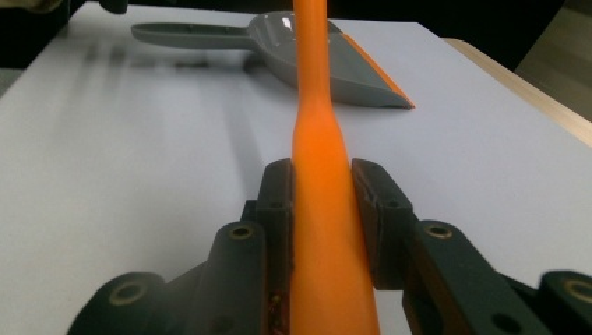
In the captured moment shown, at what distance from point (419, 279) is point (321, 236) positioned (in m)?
0.03

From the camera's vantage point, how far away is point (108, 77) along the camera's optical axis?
0.27 meters

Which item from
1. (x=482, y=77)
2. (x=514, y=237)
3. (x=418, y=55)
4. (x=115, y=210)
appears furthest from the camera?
(x=418, y=55)

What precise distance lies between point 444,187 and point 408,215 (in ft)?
0.54

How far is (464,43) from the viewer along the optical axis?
0.52 m

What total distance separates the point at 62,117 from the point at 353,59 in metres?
0.29

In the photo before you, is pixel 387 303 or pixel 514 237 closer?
pixel 387 303

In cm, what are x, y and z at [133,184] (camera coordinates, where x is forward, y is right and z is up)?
(18.5, -9.9, -1.1)

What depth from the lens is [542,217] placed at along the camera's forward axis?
20.7 centimetres

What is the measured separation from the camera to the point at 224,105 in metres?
0.26

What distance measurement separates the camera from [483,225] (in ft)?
0.64

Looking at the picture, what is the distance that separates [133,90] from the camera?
10.27 inches

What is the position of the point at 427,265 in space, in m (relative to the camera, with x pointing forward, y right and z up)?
(0.061, 0.027, -0.020)

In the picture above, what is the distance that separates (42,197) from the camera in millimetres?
171

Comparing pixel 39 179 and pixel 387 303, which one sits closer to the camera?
pixel 387 303

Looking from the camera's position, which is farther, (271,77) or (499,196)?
(271,77)

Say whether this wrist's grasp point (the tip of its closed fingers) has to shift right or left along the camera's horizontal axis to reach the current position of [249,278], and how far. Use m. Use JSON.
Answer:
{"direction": "left", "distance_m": 0.017}

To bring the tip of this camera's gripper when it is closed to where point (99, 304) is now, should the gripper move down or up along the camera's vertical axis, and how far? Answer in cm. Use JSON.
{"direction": "down", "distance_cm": 1.8}

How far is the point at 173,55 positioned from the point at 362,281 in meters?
0.32

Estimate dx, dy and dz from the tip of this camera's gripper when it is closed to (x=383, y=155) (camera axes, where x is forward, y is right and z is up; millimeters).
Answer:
(123, 59, 15)

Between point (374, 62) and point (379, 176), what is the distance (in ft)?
0.99

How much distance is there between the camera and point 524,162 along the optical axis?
25.1cm

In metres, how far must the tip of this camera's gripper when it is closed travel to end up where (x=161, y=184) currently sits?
0.12

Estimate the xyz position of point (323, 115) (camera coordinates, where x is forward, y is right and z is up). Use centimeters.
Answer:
(10.3, 0.9, 1.8)

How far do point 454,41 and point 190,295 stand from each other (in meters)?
0.60

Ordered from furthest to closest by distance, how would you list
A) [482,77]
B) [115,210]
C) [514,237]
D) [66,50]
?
1. [482,77]
2. [66,50]
3. [514,237]
4. [115,210]

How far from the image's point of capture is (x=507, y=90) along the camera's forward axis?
35.3cm
